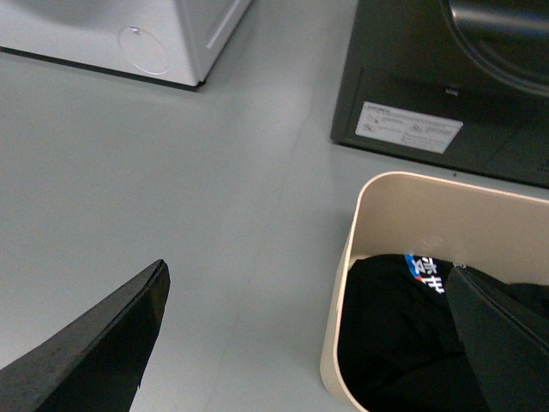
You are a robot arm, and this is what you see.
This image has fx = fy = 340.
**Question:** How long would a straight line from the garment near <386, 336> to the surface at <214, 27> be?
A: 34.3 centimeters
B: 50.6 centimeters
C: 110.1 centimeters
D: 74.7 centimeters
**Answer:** D

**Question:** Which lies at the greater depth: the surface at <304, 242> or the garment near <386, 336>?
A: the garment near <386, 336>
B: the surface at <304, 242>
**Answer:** B

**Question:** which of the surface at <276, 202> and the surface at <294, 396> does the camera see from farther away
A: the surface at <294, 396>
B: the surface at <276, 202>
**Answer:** B

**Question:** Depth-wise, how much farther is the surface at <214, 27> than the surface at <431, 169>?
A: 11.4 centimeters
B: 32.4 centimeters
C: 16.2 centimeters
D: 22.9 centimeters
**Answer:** A

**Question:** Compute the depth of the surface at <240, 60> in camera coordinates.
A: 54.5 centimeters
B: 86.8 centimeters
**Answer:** B

